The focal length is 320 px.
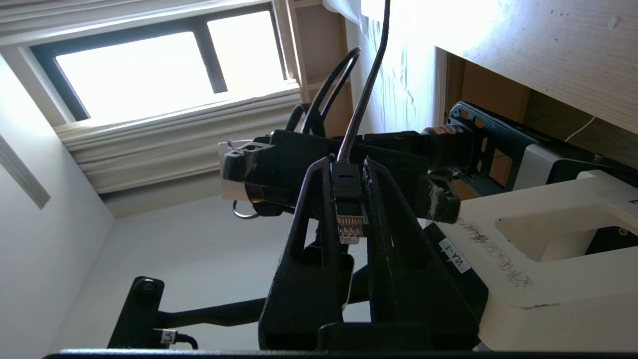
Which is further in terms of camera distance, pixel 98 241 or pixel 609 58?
pixel 98 241

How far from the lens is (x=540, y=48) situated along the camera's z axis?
0.403 m

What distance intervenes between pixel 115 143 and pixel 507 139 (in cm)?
362.8

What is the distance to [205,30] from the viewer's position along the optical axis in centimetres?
309.9

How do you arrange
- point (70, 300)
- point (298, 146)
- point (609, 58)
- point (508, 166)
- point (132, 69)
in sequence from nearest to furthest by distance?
1. point (298, 146)
2. point (609, 58)
3. point (508, 166)
4. point (70, 300)
5. point (132, 69)

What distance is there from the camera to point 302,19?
9.909ft

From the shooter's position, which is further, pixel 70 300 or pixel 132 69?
pixel 132 69

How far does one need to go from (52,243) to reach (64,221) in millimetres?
257

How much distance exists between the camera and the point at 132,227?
357.3 cm

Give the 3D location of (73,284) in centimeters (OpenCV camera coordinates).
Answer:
(-222.8, 94.2, 286.1)

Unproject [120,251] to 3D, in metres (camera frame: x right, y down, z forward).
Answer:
(-2.059, 0.733, 3.279)

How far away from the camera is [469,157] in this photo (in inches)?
25.13

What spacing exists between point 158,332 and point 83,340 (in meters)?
3.039

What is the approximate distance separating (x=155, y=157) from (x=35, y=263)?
1368 millimetres

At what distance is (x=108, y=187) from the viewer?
348.3 centimetres

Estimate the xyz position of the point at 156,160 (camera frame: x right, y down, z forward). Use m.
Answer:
(-1.770, -0.210, 3.447)

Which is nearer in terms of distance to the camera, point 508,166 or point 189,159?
point 508,166

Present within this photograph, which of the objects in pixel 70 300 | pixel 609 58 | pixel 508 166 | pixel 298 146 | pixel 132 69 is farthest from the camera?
pixel 132 69

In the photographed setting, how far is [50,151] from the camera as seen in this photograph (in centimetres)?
294.3

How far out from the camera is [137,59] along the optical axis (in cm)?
311.3

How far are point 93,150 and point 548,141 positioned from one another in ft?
12.595

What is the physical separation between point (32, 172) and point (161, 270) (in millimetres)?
1347

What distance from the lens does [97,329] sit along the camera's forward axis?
259.1 centimetres
